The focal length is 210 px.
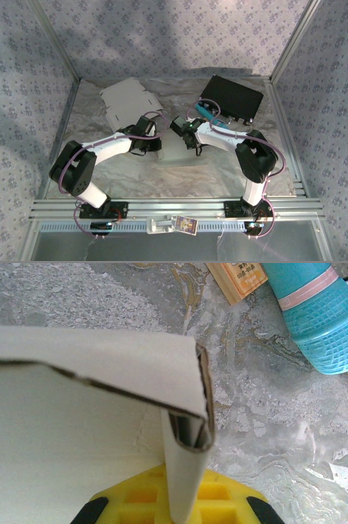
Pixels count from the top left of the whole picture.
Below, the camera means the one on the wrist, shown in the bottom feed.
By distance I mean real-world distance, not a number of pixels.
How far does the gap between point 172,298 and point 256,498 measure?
13.0 cm

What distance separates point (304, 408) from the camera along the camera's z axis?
0.186 meters

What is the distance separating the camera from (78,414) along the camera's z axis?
0.375 ft

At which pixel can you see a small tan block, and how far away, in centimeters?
[239,279], 14.4 centimeters

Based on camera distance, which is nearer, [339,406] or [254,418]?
[254,418]

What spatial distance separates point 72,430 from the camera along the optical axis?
116mm

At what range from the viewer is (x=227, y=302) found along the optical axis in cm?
15.8

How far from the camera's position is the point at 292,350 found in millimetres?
178

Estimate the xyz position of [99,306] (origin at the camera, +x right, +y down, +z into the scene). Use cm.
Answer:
(-4.7, -5.5, 13.2)

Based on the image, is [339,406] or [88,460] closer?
[88,460]

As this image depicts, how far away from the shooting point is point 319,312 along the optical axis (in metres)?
0.139

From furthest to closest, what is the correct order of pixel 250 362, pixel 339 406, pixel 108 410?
pixel 339 406 > pixel 250 362 > pixel 108 410

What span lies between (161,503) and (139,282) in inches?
5.19

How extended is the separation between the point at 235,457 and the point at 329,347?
0.104 meters

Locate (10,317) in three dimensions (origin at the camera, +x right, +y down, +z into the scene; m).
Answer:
(-0.093, -0.043, 0.119)

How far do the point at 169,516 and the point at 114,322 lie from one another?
0.118 meters

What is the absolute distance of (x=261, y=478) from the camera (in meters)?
0.175

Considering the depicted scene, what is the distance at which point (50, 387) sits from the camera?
109 millimetres
